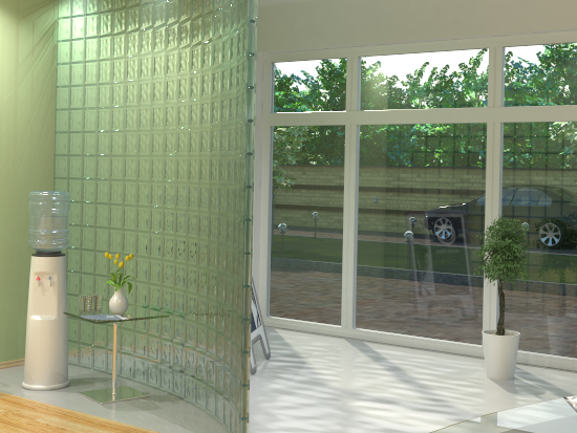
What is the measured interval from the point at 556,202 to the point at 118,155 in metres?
3.82

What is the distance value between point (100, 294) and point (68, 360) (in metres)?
0.75

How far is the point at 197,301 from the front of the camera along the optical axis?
266 inches

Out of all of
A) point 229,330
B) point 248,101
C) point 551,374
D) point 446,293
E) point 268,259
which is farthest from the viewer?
point 268,259

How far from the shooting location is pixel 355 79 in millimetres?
9496

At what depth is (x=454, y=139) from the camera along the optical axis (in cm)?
879

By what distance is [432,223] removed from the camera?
8.97 metres

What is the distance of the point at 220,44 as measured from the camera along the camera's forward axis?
20.9ft

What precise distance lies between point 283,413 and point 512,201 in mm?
3148

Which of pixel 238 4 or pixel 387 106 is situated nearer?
pixel 238 4

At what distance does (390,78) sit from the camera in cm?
924

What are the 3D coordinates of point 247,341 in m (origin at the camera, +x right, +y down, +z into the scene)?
(-0.25, 0.75, 5.70)

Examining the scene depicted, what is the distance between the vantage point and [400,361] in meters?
8.46

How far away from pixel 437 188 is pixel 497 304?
4.12 ft

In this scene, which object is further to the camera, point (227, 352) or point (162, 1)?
point (162, 1)

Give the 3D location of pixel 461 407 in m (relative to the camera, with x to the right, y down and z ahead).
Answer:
(1.26, 1.40, 6.79)

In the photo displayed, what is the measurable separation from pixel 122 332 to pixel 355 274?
277cm

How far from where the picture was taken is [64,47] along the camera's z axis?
27.0 ft

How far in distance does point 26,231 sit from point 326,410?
10.4ft

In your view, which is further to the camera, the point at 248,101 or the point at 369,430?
the point at 369,430

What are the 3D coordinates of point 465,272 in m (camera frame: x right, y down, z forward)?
(1.68, 0.53, 8.76)

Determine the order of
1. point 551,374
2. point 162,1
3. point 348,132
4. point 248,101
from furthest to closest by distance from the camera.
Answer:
point 348,132
point 551,374
point 162,1
point 248,101

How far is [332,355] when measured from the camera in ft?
28.5
